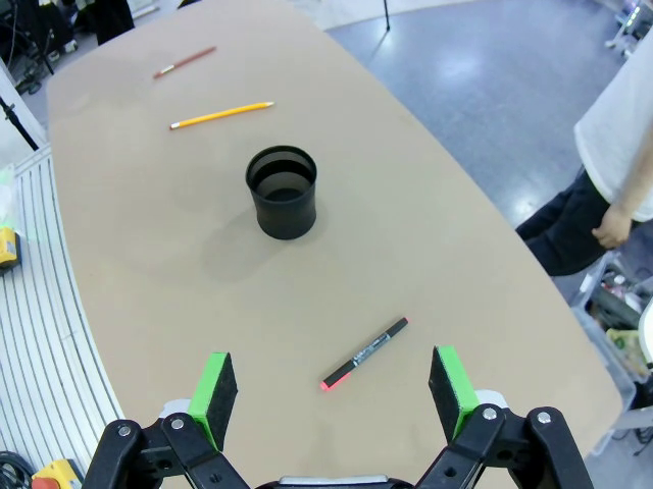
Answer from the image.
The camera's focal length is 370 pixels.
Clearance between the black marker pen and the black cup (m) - 0.161 m
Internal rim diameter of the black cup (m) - 0.074 m
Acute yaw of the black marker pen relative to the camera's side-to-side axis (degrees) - 39 deg
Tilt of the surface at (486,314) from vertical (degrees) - 90 deg
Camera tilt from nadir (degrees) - 24 deg
